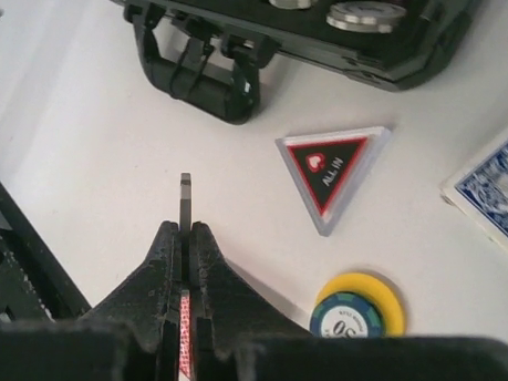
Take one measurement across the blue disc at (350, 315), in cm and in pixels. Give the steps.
Real size: about 3.6 cm
Edge pixels: (312, 315), (380, 315)
Size in pixels = 380 - 312 = 68 px
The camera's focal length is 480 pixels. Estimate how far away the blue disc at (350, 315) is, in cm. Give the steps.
Depth = focal length * real size / size in pixels = 480 * 3.6 / 68 = 25.4 cm
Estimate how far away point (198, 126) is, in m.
0.38
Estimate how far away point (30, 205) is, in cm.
51.3
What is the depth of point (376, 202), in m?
0.27
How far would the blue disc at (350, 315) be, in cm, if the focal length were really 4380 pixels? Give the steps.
Depth = focal length * real size / size in pixels = 4380 * 3.6 / 68 = 231.9 cm
